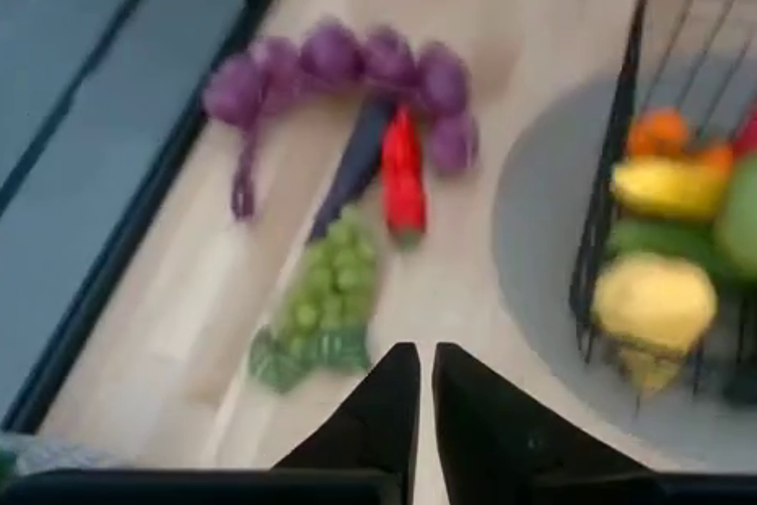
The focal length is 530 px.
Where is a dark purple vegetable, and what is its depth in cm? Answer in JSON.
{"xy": [358, 163], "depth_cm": 49.5}
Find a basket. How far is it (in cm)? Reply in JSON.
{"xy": [731, 44], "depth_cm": 52.8}
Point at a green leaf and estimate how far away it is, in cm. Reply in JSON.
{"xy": [279, 368], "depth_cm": 40.1}
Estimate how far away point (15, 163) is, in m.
1.80
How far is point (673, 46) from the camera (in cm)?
53.6
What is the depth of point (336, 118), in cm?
57.3
